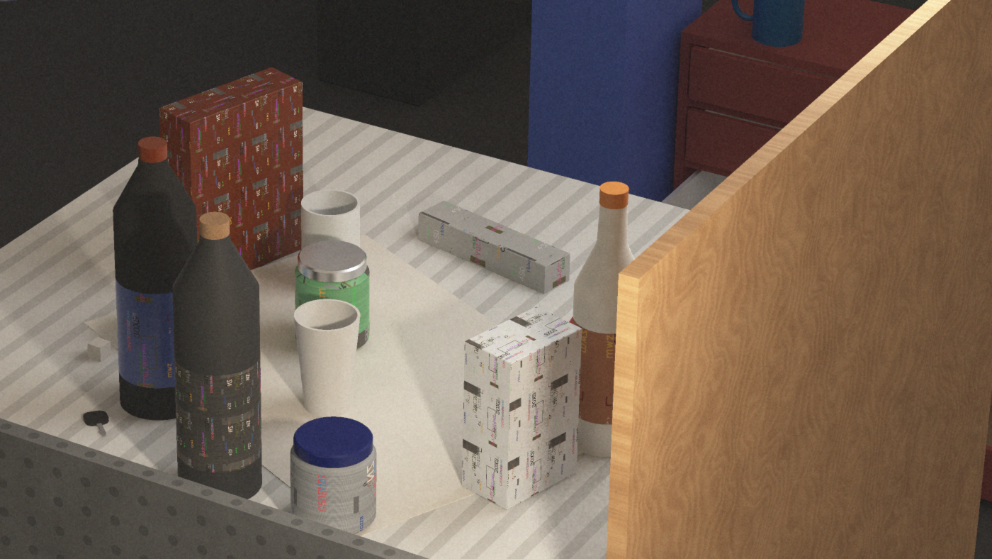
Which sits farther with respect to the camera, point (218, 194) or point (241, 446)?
point (218, 194)

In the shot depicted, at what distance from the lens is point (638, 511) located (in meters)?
3.075

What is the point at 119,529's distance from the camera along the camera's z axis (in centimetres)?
318.9

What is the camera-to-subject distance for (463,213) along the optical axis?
3975 millimetres

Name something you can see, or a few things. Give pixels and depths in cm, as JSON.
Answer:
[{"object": "bottle", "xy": [217, 364], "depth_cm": 338.4}, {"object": "box", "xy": [494, 247], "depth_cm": 390.7}]

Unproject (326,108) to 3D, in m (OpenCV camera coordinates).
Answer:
(-0.315, -0.318, 6.215)

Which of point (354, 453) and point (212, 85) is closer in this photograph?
point (354, 453)

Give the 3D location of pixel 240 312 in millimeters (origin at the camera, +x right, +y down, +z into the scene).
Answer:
(-257, 33, 3366)

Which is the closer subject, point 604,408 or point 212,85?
point 604,408

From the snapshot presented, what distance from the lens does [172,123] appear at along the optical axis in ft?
12.407

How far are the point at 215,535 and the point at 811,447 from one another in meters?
0.677

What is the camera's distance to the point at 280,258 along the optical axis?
3943 mm

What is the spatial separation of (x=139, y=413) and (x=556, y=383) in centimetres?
47.6

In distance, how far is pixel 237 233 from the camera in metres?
3.874

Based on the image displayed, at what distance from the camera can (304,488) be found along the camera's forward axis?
3389mm

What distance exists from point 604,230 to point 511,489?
28.4 cm

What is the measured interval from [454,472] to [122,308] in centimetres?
39.5

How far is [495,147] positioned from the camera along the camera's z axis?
6.085 m
